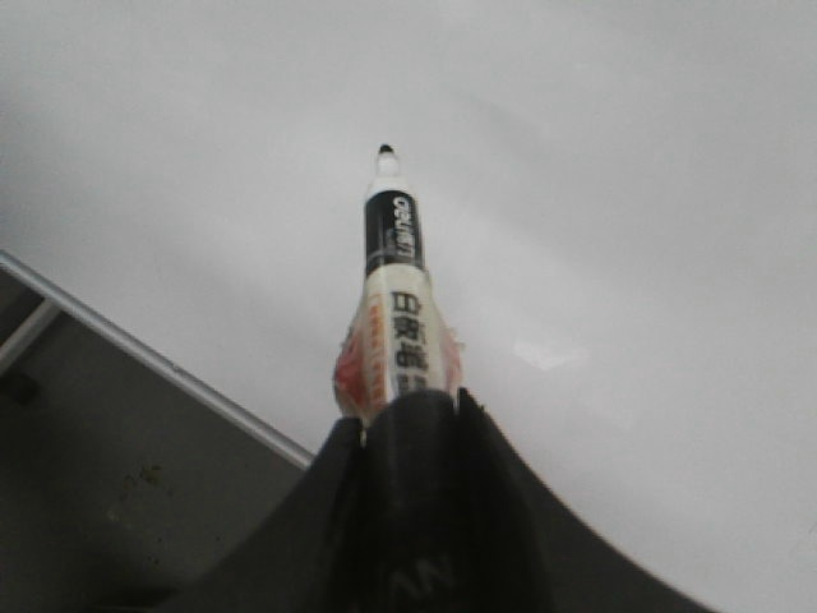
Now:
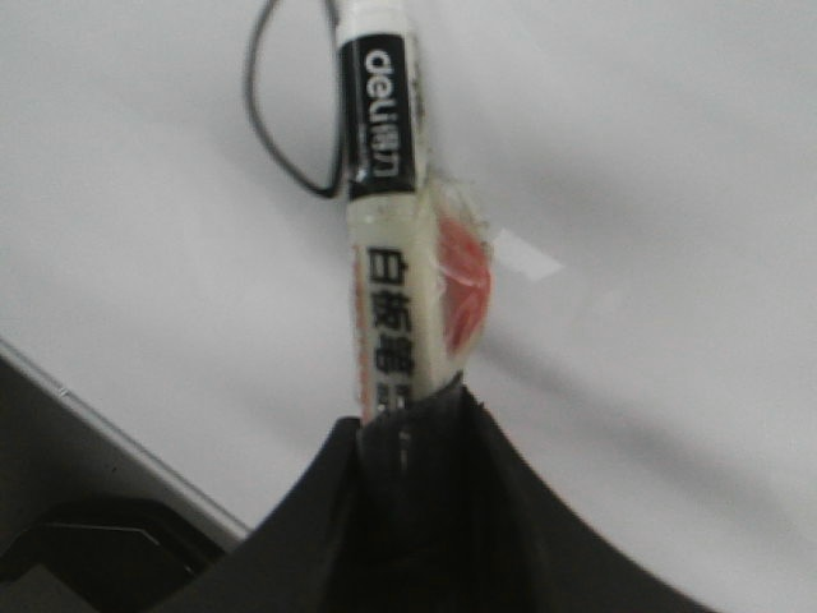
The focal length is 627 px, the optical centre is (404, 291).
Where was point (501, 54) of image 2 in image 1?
[480, 37]
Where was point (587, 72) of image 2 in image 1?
[519, 37]
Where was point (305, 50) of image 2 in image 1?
[383, 57]
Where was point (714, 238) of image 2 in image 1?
[589, 107]
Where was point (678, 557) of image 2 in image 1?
[618, 341]
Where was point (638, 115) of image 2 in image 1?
[545, 53]
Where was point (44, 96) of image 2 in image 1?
[222, 118]
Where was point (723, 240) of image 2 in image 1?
[593, 108]
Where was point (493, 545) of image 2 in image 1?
on the gripper
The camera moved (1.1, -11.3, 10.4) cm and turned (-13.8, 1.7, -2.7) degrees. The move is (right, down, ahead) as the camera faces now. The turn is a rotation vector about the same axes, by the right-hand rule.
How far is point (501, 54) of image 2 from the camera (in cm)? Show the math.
Match in image 1: (480, 37)
Lens distortion: small
Corrected for the turn = (480, 37) rotated by (13.8, -1.7, 2.7) degrees = (488, -156)
Parallax in y = -156 − 54 = -210 px
Pixels from centre = -156 − 291 = -447 px
Depth = (focal length × move down − pixels from centre × move ahead) ÷ parallax = (627 × (-11.3) − (-447) × 10.4) ÷ (-210) = (-7085.1 − (-4648.8)) ÷ (-210) = -2436.3 ÷ (-210) = 11.6 cm
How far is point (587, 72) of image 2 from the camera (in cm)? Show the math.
Match in image 1: (519, 37)
Lens distortion: small
Corrected for the turn = (519, 37) rotated by (13.8, -1.7, 2.7) degrees = (532, -153)
Parallax in y = -153 − 72 = -225 px
Pixels from centre = -153 − 291 = -444 px
Depth = (focal length × move down − pixels from centre × move ahead) ÷ parallax = (627 × (-11.3) − (-444) × 10.4) ÷ (-225) = (-7085.1 − (-4617.6)) ÷ (-225) = -2467.5 ÷ (-225) = 11.0 cm
